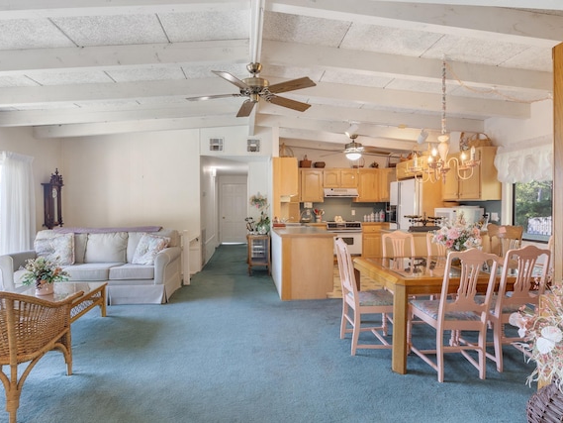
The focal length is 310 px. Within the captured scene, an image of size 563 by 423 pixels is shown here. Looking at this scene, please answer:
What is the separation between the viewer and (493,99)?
411 centimetres

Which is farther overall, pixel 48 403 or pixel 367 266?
pixel 367 266

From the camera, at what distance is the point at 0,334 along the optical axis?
5.82 ft

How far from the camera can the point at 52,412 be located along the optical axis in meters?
1.88

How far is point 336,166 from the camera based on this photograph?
25.3 ft

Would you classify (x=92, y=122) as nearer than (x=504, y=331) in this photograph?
No

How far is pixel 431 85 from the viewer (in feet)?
12.3

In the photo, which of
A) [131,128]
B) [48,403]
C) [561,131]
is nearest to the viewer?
[561,131]

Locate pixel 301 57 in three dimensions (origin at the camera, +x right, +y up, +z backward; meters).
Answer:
(0.19, 1.47, -2.93)

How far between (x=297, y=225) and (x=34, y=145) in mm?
4756

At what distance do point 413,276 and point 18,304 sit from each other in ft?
9.04

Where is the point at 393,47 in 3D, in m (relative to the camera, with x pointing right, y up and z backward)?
(1.05, 1.55, -2.92)

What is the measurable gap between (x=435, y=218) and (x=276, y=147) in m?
3.16

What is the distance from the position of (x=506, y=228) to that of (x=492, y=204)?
1.49 meters

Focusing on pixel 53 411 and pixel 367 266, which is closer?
pixel 53 411

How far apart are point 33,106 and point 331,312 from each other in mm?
4504

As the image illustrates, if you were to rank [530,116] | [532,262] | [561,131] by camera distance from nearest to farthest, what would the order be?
[561,131] → [532,262] → [530,116]

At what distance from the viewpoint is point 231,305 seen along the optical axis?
3952mm

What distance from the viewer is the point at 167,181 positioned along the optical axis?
576 centimetres

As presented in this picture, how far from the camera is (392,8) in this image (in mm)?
2212

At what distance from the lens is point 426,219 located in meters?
5.61

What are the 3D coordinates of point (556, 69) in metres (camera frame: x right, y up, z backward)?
(1.46, 0.75, -1.68)

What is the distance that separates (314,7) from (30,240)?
5.12 meters
